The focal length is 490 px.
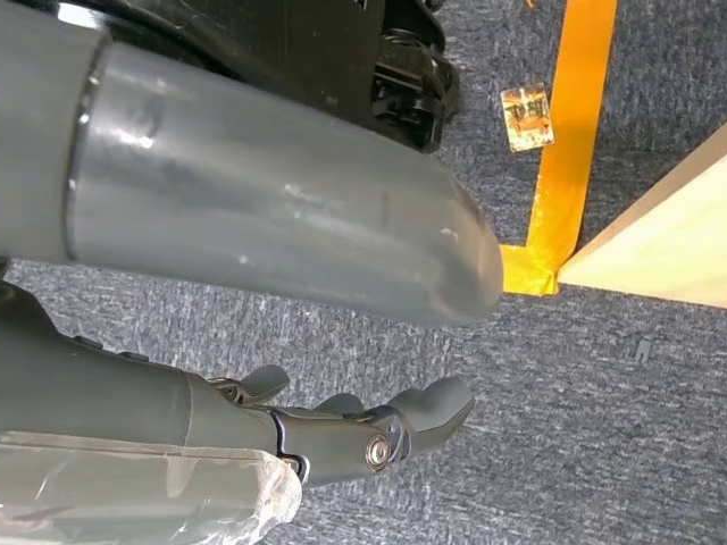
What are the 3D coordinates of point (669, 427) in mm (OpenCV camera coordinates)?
(384, 195, 628)

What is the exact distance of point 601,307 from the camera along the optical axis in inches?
26.01

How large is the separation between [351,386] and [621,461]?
1.202 feet

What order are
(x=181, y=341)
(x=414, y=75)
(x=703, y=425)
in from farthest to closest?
1. (x=181, y=341)
2. (x=703, y=425)
3. (x=414, y=75)

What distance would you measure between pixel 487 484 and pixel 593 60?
60.6cm

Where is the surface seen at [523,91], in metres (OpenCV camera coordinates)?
(0.228, -0.261, 0.716)

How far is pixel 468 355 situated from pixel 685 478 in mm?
297

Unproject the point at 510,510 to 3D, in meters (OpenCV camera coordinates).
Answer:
(0.196, 0.318, 0.656)

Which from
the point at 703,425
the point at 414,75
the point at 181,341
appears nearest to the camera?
the point at 414,75

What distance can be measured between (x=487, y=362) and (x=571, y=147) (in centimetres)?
32.2

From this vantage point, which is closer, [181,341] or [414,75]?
[414,75]

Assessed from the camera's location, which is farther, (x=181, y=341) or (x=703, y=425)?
(x=181, y=341)

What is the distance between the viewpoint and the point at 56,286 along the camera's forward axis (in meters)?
0.863

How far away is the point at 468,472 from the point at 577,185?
0.422m

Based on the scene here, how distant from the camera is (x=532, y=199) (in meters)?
0.698

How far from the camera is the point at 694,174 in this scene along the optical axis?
22.2 cm

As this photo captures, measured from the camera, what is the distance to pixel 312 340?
743mm

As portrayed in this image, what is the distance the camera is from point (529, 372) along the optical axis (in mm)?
670

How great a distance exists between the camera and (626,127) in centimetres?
68.4

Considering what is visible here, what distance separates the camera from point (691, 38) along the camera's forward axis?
0.681 meters

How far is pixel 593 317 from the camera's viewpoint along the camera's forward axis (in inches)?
26.05

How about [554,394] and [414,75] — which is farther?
[554,394]

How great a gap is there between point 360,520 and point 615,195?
57.5cm
